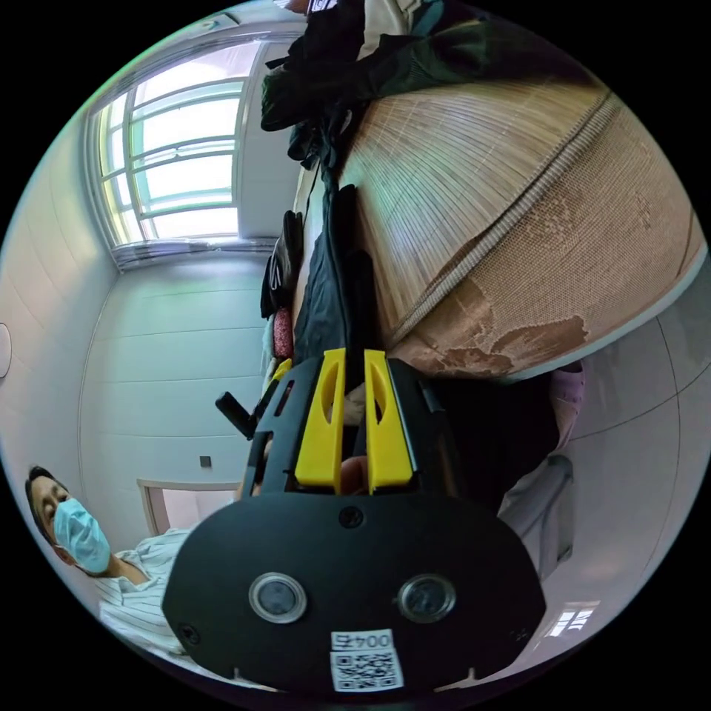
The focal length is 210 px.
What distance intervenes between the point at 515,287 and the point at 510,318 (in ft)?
0.083

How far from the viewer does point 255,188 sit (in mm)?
1576

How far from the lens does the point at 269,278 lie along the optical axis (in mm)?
1037

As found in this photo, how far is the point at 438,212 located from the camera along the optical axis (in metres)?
0.122

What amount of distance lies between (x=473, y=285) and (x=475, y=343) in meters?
0.055

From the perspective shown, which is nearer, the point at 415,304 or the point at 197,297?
the point at 415,304

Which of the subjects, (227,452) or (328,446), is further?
(227,452)

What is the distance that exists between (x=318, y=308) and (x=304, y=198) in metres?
0.833

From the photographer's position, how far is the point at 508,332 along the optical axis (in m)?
0.129

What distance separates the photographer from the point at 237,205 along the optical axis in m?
1.743

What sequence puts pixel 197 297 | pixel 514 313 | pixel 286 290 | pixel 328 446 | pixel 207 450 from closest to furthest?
pixel 328 446 → pixel 514 313 → pixel 286 290 → pixel 207 450 → pixel 197 297

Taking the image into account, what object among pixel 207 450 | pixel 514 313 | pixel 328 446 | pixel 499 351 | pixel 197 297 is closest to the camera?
pixel 328 446

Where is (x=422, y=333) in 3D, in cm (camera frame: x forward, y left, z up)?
(17.3, -5.8, 2.4)

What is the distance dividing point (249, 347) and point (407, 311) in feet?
7.211

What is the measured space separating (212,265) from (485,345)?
10.441 ft

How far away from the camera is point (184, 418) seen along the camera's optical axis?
59.90 inches

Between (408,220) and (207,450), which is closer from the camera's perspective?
(408,220)

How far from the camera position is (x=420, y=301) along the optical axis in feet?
0.500

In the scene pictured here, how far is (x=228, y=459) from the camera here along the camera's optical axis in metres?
1.538

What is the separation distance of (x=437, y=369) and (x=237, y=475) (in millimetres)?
2014

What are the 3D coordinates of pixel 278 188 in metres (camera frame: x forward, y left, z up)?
(1.635, 0.815, 1.807)

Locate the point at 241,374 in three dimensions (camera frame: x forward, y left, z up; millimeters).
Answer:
(1894, 1145, -133)

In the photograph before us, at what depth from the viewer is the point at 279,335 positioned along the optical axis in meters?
1.197
